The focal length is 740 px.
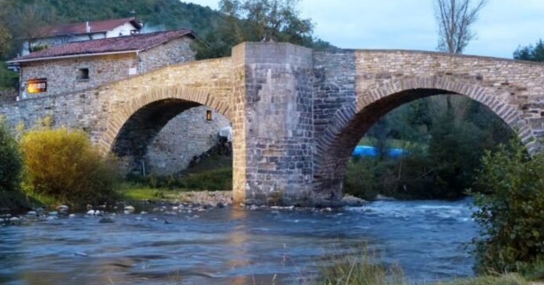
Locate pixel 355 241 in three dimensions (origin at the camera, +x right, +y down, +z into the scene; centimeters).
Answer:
(124, 147, 1099)

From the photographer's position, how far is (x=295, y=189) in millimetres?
17655

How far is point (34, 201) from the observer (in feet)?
51.6

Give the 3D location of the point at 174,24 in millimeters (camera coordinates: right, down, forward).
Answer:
(-7082, -8659, 53674)

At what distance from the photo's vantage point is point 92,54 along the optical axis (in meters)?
25.9

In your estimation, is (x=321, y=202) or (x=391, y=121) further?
(x=391, y=121)

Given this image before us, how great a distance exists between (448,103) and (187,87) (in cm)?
1137

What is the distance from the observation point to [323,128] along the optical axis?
18.2 m

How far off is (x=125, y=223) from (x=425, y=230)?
5.37 metres

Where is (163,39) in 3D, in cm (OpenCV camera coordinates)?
(-390, -371, 2648)

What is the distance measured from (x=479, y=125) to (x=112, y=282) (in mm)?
21986

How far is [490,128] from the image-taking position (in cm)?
2572

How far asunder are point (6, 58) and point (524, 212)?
3897 centimetres

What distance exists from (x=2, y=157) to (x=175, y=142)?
38.1 feet

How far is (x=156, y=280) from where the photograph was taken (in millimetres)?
7453

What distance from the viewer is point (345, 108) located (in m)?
17.9

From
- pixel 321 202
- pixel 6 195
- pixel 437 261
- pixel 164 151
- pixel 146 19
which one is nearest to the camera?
pixel 437 261

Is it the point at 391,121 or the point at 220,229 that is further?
the point at 391,121

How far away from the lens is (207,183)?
23.6 meters

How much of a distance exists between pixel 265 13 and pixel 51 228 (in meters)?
20.0

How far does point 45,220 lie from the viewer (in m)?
13.5

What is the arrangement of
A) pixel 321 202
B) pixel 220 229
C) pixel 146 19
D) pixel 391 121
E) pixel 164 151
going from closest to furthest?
pixel 220 229
pixel 321 202
pixel 164 151
pixel 391 121
pixel 146 19

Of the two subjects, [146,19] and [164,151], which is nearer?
[164,151]
